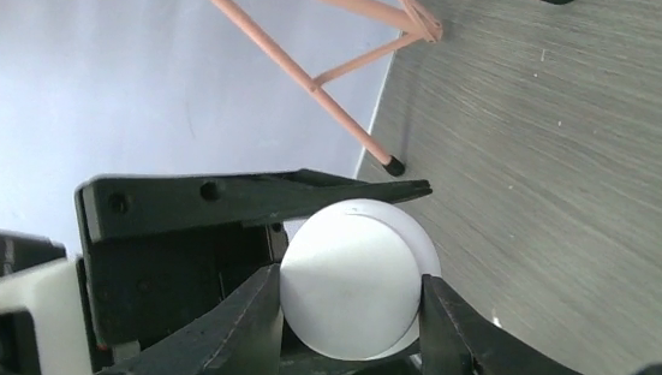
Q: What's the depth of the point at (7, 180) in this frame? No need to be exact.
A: 66 centimetres.
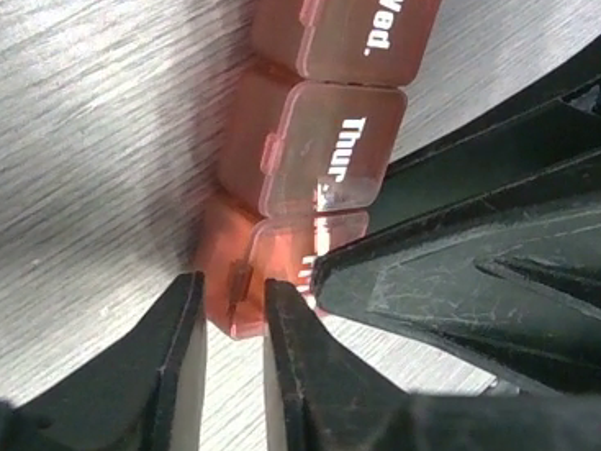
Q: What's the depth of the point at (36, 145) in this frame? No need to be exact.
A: 12 centimetres.
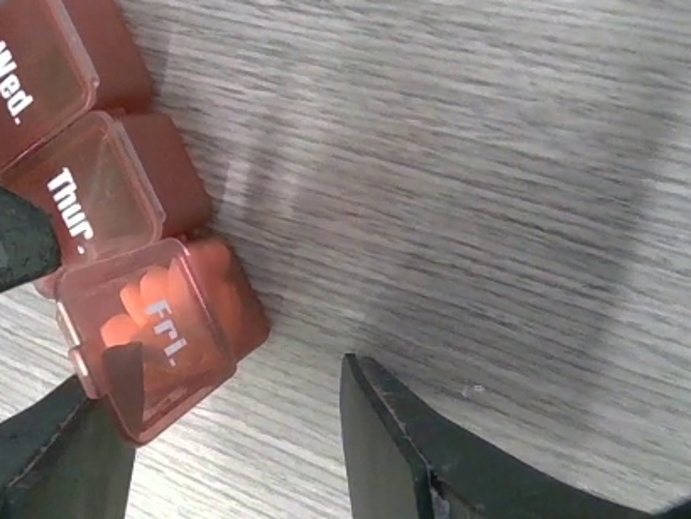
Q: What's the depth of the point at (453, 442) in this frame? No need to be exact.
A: 10 centimetres.
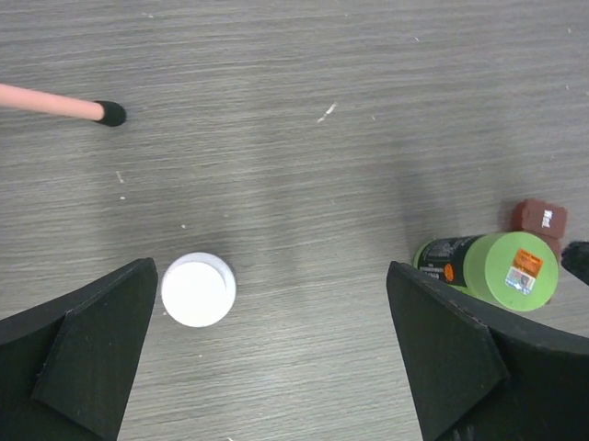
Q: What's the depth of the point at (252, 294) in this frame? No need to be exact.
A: 33 centimetres.
